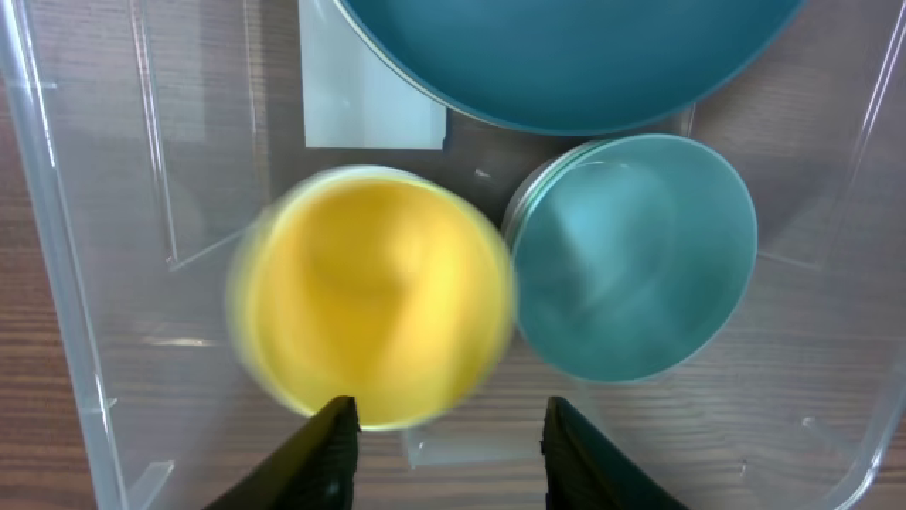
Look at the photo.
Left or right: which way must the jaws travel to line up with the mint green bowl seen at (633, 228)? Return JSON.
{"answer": "right"}

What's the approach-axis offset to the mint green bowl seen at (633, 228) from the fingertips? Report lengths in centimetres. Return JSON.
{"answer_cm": 17.2}

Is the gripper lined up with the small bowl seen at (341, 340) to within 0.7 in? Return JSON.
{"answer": false}

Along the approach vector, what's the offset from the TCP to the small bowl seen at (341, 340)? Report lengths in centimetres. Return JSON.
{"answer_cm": 5.3}

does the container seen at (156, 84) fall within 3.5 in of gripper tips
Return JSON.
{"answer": false}

